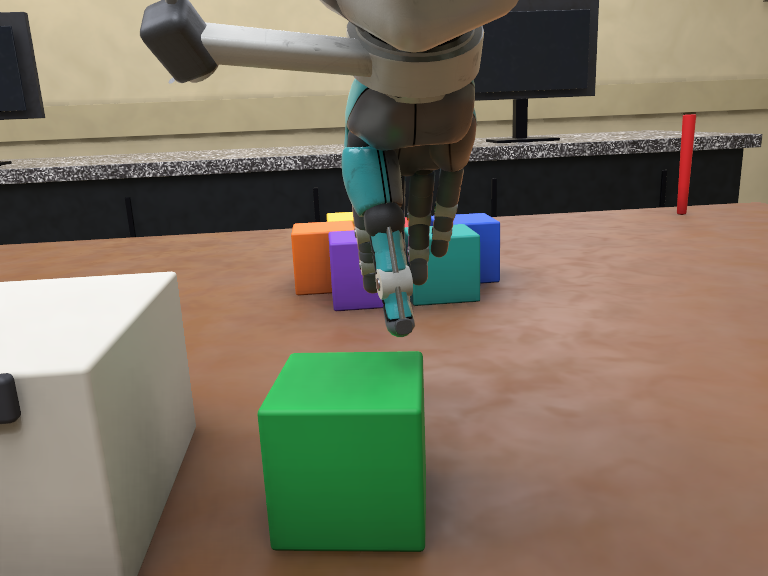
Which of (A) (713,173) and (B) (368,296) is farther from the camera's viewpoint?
(A) (713,173)

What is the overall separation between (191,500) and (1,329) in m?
0.096

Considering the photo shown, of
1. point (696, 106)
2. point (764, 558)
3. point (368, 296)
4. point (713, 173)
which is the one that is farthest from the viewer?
point (696, 106)

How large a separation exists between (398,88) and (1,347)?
14.7cm

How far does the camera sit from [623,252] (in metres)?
0.655

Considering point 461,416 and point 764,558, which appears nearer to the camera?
point 764,558

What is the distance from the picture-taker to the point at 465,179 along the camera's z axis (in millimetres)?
2404

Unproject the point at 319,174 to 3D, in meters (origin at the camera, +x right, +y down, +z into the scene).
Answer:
(-0.237, -0.417, 2.345)

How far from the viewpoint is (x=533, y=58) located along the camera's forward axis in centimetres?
256.0

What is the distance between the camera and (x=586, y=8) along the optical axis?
8.383ft

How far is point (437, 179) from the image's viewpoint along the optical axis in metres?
2.394

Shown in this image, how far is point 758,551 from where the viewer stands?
0.213 metres

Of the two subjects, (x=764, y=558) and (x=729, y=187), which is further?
(x=729, y=187)

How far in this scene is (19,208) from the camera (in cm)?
227.0

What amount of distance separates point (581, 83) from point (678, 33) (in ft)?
8.716

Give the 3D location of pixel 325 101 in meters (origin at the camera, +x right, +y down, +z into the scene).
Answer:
(-0.411, -1.309, 4.487)

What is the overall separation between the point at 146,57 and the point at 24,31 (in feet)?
6.818

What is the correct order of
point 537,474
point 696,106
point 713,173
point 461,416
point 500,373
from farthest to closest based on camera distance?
point 696,106
point 713,173
point 500,373
point 461,416
point 537,474

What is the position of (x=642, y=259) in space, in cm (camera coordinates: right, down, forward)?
(25.2, -2.8, 62.2)

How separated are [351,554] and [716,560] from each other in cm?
12.1

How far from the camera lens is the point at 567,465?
0.882 ft

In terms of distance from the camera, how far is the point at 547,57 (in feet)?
8.413

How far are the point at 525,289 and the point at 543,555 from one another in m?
0.338
